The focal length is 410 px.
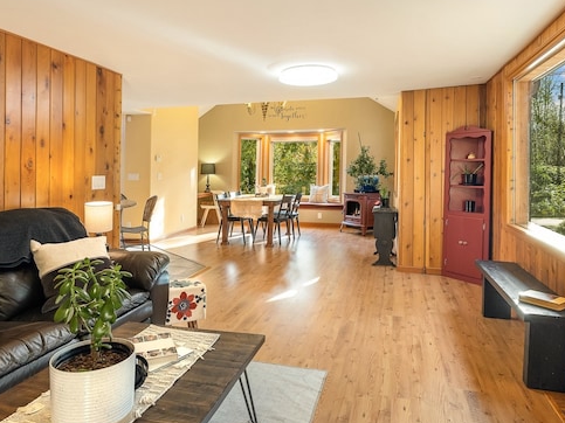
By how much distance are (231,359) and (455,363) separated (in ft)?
5.63

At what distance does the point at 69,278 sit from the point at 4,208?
8.40 ft

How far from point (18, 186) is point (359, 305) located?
10.2ft

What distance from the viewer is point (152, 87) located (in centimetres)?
507

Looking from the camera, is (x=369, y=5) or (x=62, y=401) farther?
(x=369, y=5)

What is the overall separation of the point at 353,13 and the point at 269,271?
3360mm

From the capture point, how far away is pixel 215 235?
329 inches

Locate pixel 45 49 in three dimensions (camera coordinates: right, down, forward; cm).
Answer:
(-199, -136, 349)

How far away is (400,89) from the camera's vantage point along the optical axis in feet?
16.6

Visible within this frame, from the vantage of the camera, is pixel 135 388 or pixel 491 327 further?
pixel 491 327

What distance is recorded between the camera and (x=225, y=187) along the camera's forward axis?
1063 centimetres

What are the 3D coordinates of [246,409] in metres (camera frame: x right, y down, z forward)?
(-0.19, 1.03, 2.13)

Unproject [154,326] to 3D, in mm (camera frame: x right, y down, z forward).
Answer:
(-631, 571, 2032)

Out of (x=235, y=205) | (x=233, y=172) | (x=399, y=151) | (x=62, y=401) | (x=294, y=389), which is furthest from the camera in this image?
(x=233, y=172)

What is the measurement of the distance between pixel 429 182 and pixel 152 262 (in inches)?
140

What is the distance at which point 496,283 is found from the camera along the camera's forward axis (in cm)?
298

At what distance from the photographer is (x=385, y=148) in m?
9.46

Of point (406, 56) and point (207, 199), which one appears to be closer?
point (406, 56)

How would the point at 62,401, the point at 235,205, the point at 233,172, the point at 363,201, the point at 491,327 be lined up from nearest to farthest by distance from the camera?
the point at 62,401, the point at 491,327, the point at 235,205, the point at 363,201, the point at 233,172

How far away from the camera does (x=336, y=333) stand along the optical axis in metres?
3.22

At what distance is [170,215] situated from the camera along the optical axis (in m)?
8.10

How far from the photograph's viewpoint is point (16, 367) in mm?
1877

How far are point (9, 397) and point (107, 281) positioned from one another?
62 cm
